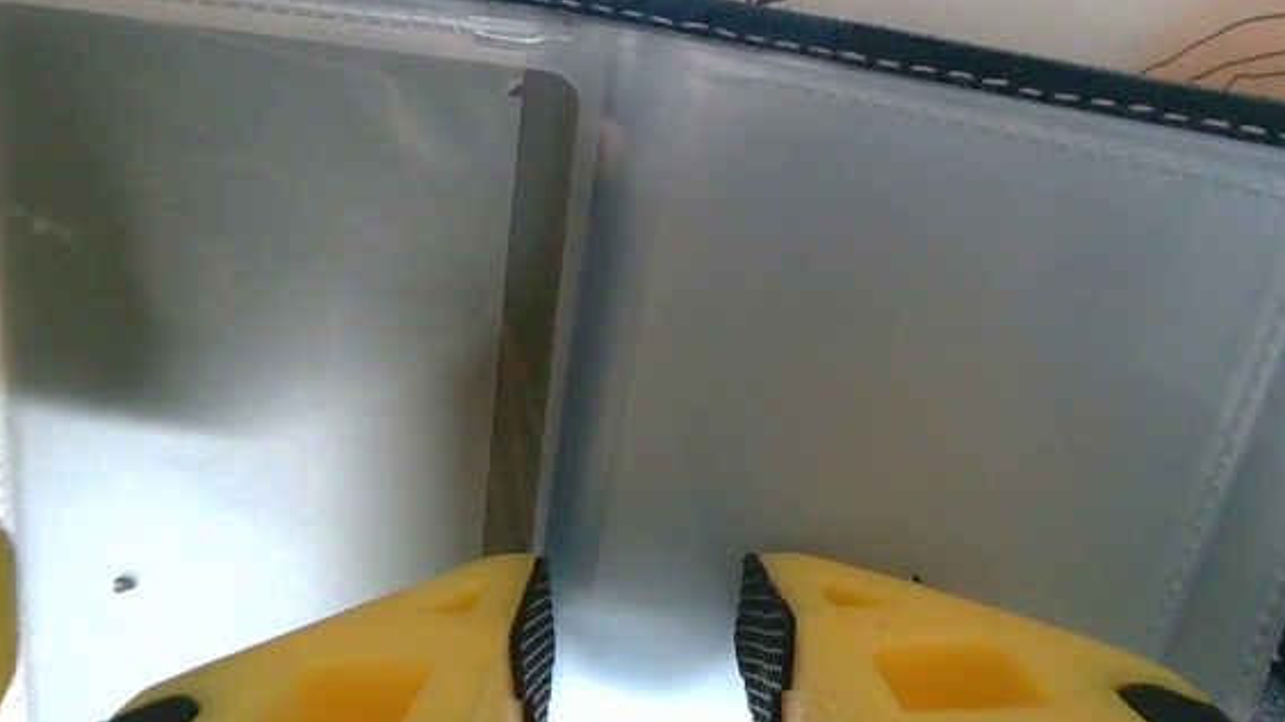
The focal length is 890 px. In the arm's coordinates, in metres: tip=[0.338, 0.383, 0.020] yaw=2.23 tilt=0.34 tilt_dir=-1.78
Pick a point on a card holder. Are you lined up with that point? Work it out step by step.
Card holder: at (992, 326)
Where the gripper would land: (655, 586)
Gap right in the picture: about 0.032 m
Gap up in the picture: about 0.030 m
Picture right, in the arm's axes = (cos(yaw), sin(yaw)) = (cos(2.23), sin(2.23)) = (-0.612, 0.790)
Picture up, in the arm's axes = (-sin(yaw), cos(yaw)) = (-0.790, -0.612)
Move = gap right * picture right + gap up * picture up = 0.032 * (-0.612, 0.790) + 0.030 * (-0.790, -0.612) = (-0.043, 0.007) m
Goal = tip + move = (0.338, 0.383) + (-0.043, 0.007) = (0.295, 0.390) m
Distance to move = sqrt((-0.043)^2 + 0.007^2) = 0.044 m
Lined up (within 0.02 m)? 0.044 >= 0.02, so no
